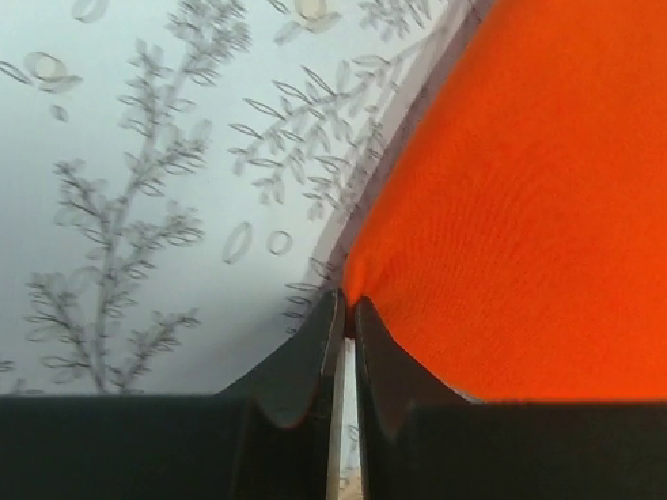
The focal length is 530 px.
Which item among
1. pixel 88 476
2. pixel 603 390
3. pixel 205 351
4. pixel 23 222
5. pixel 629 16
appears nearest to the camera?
pixel 88 476

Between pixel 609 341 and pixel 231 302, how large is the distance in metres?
0.145

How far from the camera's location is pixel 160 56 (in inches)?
4.90

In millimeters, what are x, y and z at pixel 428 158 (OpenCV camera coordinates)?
(28, -27, 155)

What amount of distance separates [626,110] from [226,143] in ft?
0.454

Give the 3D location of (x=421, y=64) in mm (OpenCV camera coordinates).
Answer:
(26, -54, 152)

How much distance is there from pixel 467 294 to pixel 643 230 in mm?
80

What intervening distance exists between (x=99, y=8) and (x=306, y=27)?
49mm

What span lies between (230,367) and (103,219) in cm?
5.0

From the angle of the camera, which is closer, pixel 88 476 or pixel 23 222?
pixel 88 476

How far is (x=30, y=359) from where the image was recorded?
12.5 centimetres

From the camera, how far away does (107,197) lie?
0.125 meters

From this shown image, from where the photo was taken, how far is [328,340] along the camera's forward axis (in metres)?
0.107

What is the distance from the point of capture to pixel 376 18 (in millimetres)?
144

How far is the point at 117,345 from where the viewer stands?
132 millimetres

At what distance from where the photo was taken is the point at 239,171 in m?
0.137

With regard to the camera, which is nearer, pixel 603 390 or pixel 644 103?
pixel 644 103

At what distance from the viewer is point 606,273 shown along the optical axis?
0.627 ft

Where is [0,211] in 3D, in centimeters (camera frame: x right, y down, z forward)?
(-7.2, -0.8, 11.7)

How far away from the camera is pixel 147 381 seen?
5.37 inches

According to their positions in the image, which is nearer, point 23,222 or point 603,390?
point 23,222

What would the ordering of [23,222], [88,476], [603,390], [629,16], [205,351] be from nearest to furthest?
[88,476], [23,222], [205,351], [629,16], [603,390]

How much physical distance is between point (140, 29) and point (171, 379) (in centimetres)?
8.6
